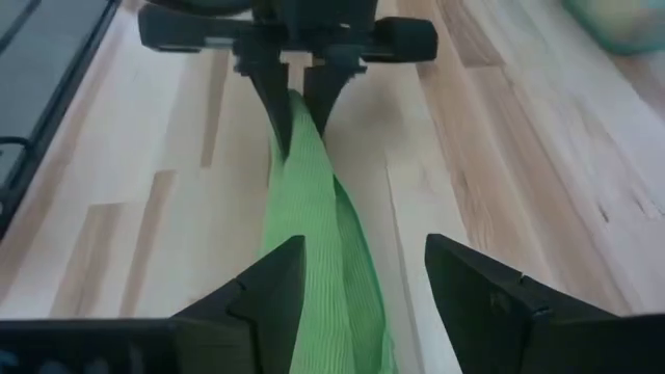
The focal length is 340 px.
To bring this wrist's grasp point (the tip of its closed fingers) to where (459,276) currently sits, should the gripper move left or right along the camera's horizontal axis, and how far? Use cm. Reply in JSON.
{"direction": "right", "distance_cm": 2.1}

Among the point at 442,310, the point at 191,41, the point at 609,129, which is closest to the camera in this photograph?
the point at 442,310

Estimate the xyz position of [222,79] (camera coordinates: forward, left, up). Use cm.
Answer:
(31.0, 10.4, 10.2)

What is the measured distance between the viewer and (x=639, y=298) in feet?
0.620

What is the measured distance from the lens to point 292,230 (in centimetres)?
20.7

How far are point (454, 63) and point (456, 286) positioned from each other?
0.906 feet

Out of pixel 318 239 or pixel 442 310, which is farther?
pixel 318 239

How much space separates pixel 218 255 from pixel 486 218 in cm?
17.7

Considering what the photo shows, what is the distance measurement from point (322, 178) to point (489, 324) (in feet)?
0.533

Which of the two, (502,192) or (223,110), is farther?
(223,110)

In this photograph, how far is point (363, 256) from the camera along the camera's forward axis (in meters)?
0.209

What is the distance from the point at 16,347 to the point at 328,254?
0.168 m

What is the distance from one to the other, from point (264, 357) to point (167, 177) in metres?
0.225

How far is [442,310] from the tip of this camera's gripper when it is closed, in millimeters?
30

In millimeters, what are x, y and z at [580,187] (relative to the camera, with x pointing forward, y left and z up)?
(231, -171, 1)

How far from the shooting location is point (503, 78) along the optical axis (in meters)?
0.295

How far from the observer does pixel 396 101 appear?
0.285 m

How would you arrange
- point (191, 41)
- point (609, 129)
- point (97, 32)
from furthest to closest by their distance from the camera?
point (97, 32) > point (609, 129) > point (191, 41)

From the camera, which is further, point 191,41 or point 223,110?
point 223,110

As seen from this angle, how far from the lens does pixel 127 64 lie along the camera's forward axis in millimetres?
329

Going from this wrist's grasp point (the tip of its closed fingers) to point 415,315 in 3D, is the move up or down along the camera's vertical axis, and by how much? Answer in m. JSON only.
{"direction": "down", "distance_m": 0.053}

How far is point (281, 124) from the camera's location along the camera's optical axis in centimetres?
23.2

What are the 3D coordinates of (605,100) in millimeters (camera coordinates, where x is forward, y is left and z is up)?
(276, -225, 74)

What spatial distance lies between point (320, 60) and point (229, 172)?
105 millimetres

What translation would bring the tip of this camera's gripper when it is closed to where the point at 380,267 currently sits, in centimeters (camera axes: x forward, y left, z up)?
(9.7, -1.8, -3.0)

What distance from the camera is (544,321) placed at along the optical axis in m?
0.056

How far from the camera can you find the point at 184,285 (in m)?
0.205
